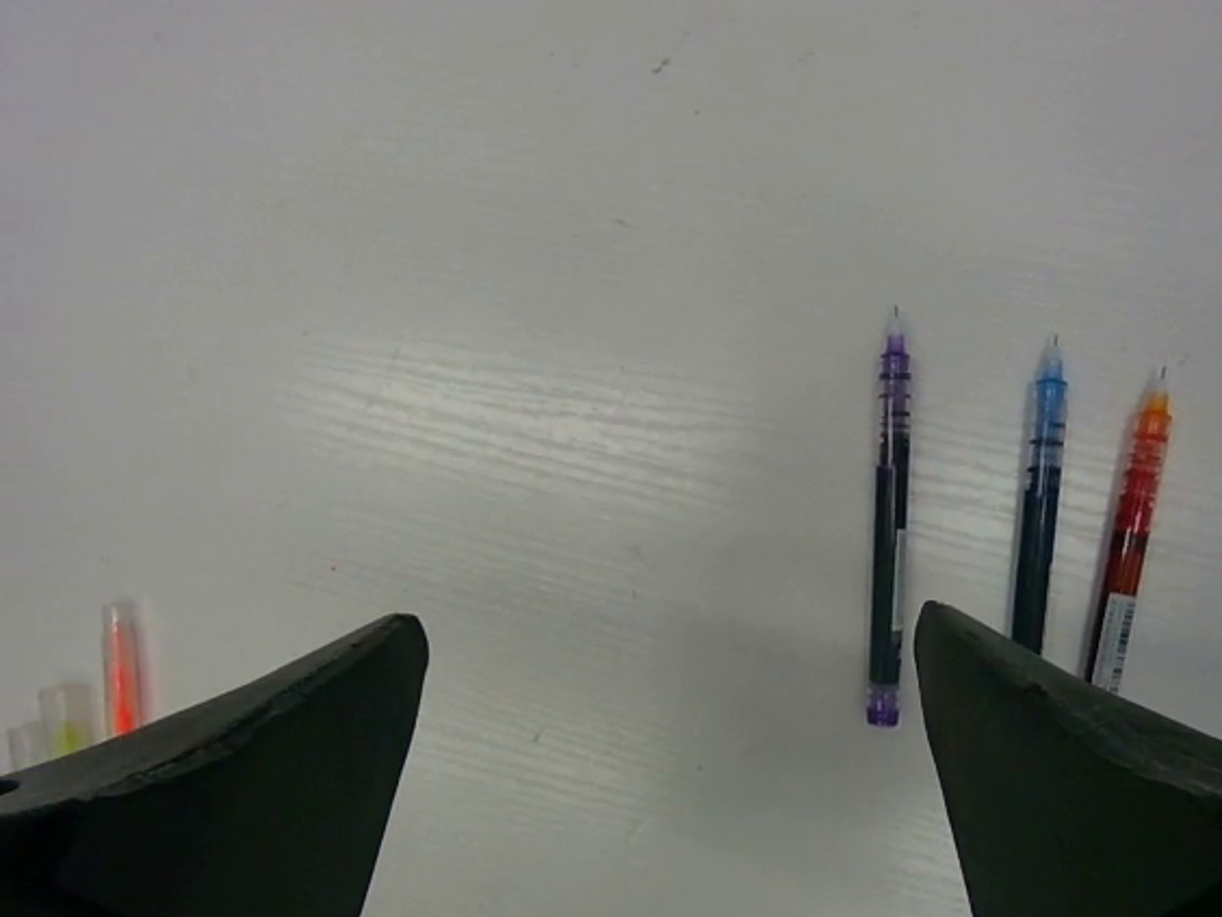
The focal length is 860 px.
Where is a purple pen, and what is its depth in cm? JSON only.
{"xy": [893, 445], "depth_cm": 25.1}
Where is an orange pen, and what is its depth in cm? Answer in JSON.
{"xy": [118, 618], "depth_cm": 29.6}
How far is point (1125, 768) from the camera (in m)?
0.078
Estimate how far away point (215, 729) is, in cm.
9.1
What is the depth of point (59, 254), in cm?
29.9
